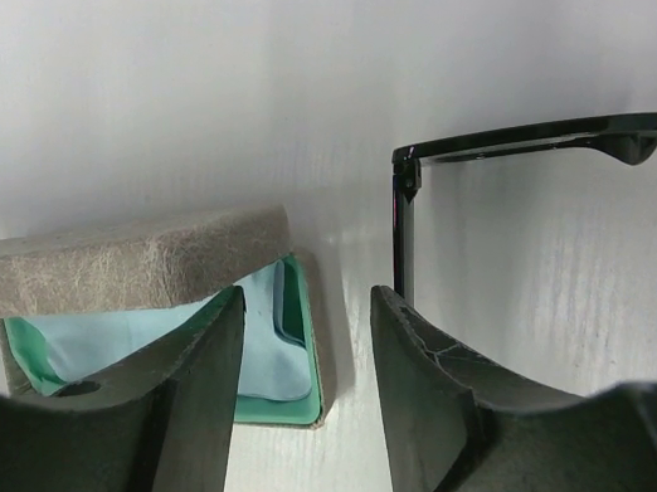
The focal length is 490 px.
Operator: Taking 100 mm as the threshold, is pixel [54, 242] beyond it from the camera?
[A] Yes
[B] No
Robot: A
Operator: How far away from the viewer does pixel [220, 466] sit?
[A] 54 mm
[B] 211 mm
[C] 107 mm
Robot: C
Operator: What distance separates pixel [106, 128] from pixel [426, 97]?
[A] 221 mm
[B] 354 mm
[C] 85 mm
[D] 137 mm
Robot: D
Operator: depth from camera for pixel [106, 128]
[A] 923 mm
[B] 440 mm
[C] 210 mm
[D] 1934 mm
Robot: C
